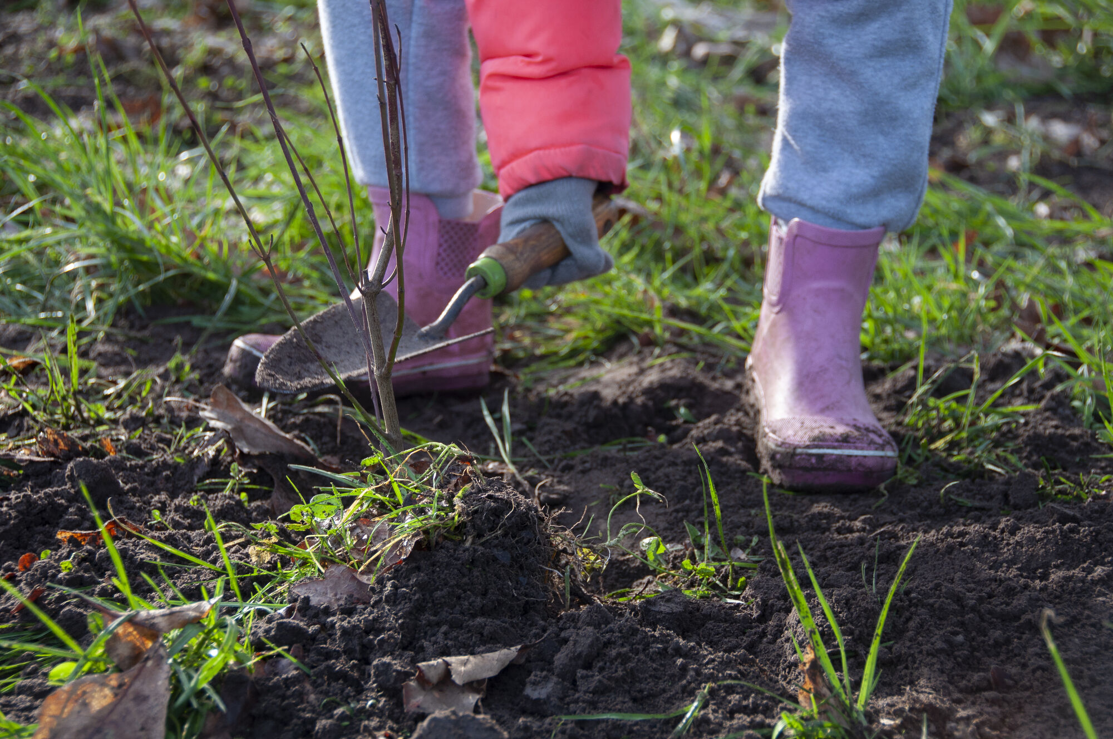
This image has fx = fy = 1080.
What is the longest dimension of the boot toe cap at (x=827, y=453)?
8.6cm
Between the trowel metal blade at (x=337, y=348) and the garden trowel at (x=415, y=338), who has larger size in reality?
The garden trowel
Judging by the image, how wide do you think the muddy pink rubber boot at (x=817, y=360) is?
7.5cm
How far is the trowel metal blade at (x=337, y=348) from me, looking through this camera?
68.0cm
